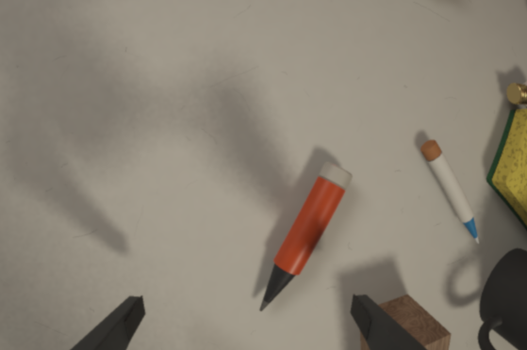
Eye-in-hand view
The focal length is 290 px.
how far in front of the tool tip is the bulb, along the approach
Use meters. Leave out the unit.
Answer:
0.025
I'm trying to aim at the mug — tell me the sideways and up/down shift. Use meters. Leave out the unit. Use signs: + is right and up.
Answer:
0.205, -0.030
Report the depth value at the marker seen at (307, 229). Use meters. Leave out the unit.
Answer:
0.154
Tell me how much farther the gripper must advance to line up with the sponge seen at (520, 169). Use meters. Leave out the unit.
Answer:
0.020
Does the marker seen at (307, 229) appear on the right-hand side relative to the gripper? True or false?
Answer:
true
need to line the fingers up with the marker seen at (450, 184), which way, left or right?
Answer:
right
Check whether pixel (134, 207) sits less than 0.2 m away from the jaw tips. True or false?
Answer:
true
